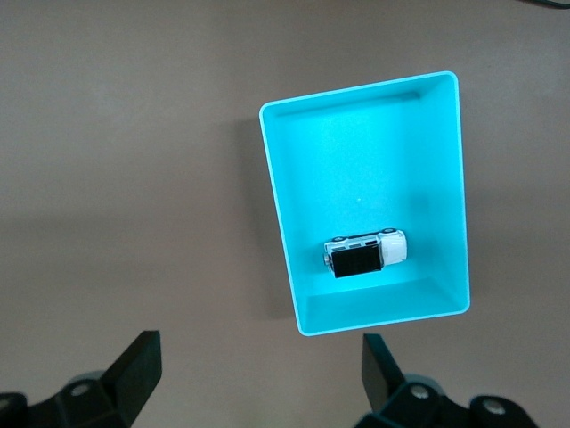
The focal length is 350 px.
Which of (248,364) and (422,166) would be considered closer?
(422,166)

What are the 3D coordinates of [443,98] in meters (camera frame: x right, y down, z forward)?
(0.186, -0.138, 0.406)

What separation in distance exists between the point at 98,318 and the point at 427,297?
0.53 meters

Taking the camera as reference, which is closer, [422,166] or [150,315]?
[422,166]

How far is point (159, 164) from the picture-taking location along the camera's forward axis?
1.729 feet

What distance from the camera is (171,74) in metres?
0.50

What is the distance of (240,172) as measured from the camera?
527mm

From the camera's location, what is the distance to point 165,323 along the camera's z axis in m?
0.58

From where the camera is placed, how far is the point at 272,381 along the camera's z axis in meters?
0.60

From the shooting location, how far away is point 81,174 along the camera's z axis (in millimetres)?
533

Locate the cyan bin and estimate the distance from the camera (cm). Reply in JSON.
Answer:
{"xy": [356, 160], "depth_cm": 52.0}

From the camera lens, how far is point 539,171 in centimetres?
51.6

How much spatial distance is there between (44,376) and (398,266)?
0.65m

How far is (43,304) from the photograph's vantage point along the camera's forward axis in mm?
579

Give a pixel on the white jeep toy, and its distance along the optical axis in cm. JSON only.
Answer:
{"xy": [365, 252], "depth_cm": 48.0}

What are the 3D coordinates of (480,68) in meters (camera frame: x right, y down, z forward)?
(0.276, -0.210, 0.488)

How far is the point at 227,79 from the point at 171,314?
1.269 feet

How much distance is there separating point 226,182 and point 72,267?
0.30 m
